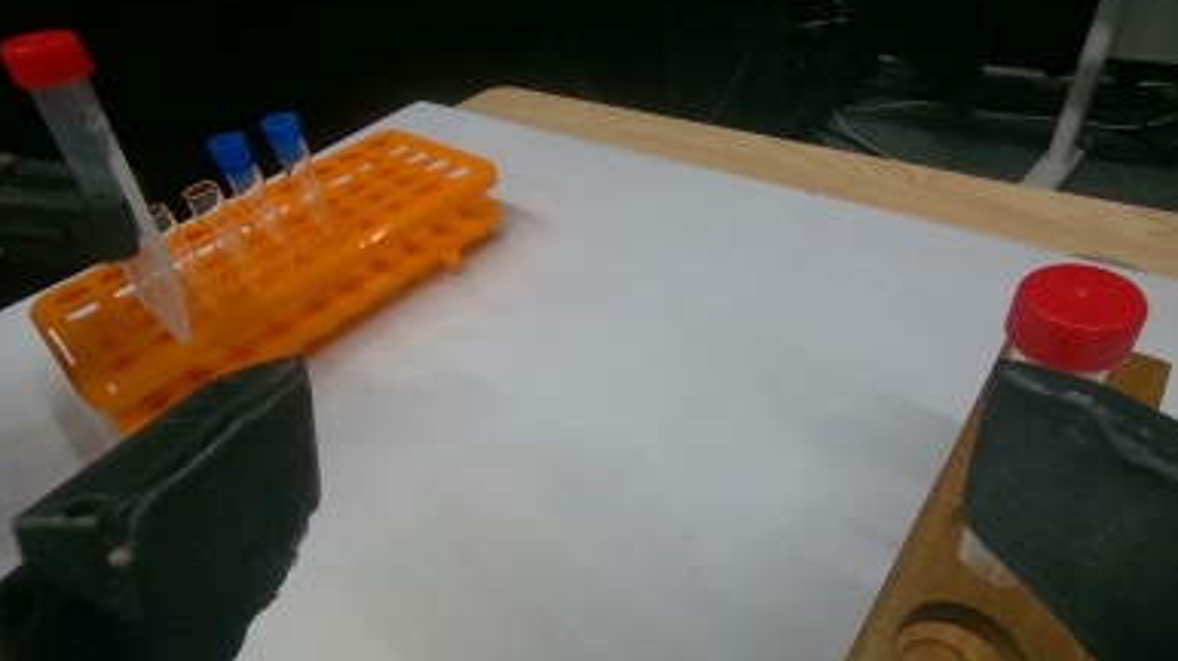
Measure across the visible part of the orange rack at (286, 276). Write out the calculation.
Real size ≈ 24.0 cm
Edges: (67, 377), (491, 164)
Size in the image = √((491 − 67)² + (377 − 164)²) = 474 px
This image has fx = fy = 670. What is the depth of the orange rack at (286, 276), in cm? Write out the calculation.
Depth = focal length × real size / size in the image = 670 × 24.0 / 474 = 33.9 cm
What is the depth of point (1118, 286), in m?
0.125
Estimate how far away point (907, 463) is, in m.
0.255
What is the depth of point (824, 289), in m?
0.339
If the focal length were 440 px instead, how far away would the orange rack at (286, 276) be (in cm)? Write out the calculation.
Depth = focal length × real size / size in the image = 440 × 24.0 / 474 = 22.3 cm
